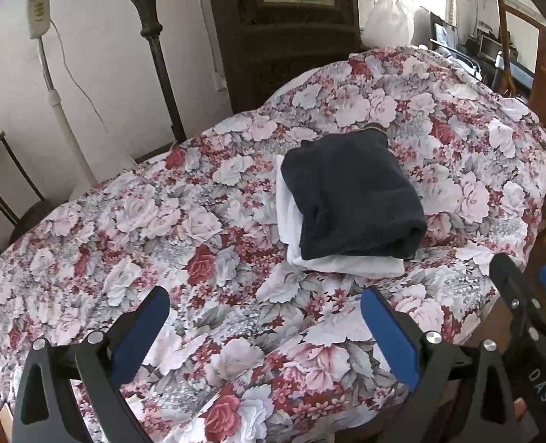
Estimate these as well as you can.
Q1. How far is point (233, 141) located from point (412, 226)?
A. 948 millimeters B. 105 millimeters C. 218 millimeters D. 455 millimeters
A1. D

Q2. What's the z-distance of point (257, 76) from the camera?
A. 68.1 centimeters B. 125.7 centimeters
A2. A

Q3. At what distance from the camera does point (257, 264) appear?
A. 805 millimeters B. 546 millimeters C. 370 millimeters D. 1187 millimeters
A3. C

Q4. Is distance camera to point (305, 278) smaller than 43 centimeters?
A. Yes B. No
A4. A

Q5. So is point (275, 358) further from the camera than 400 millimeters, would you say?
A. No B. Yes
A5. A

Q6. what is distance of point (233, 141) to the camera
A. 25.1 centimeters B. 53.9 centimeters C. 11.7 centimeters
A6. B

